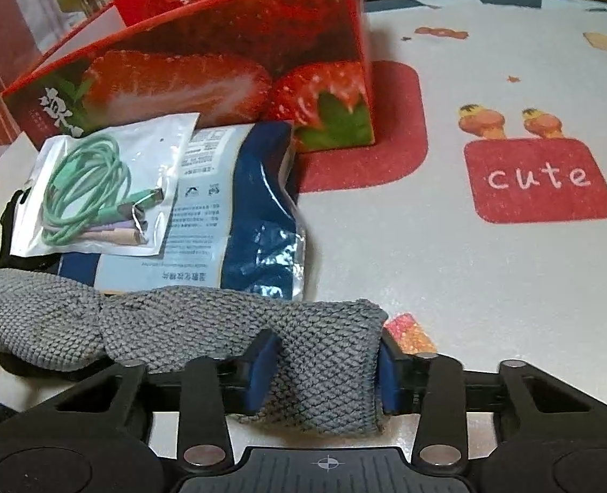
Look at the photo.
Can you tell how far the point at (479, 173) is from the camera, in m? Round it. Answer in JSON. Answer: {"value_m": 0.23}
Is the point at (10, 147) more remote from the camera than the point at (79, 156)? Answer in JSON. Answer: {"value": true}
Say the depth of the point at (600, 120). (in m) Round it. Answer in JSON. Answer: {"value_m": 0.23}
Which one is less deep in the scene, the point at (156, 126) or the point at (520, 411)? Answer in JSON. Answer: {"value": "point at (520, 411)"}
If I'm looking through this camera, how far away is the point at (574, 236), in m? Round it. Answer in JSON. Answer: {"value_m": 0.19}
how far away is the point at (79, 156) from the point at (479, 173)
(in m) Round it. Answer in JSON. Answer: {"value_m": 0.29}
